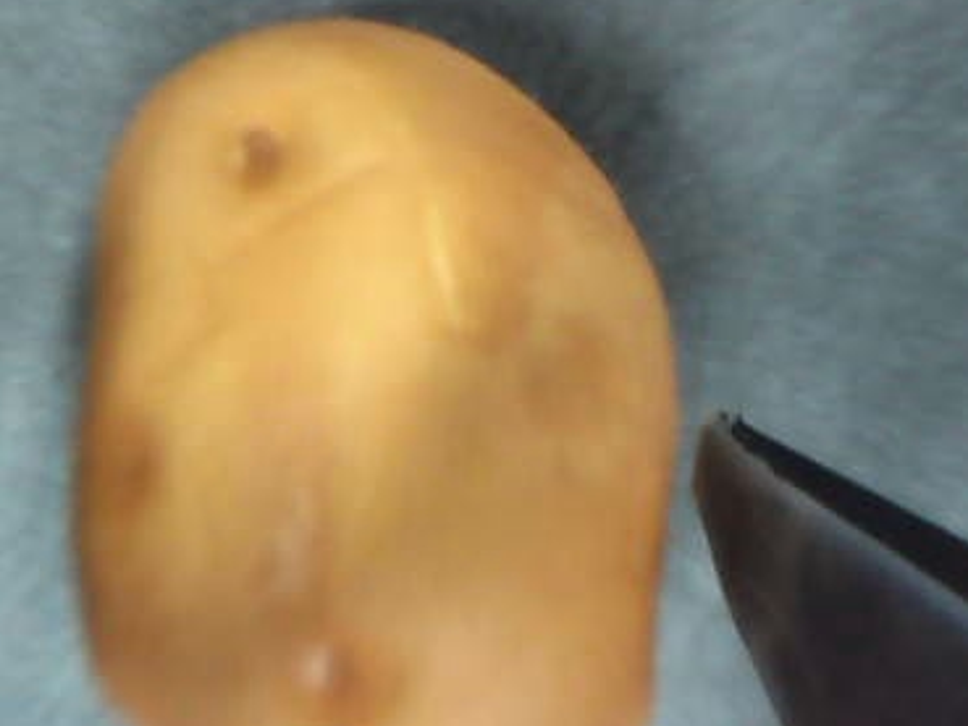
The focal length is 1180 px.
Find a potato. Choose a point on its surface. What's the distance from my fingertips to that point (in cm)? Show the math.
Where the fingertips would meet: at (311, 438), depth ≈ 13.4 cm
Potato: at (381, 404), depth ≈ 10.2 cm
Forward = object depth − fingertip depth = 10.2 − 13.4 = -3.2 cm
Right of the fingertips ≈ 0.6 cm
Down from the fingertips ≈ -0.9 cm
Straight-line distance = √(forward² + right² + down²) = √((-3.2)² + 0.6² + (-0.9)²) = 3.4 cm
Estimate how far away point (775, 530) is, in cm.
11.7
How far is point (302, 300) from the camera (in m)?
0.105
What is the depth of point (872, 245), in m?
0.155
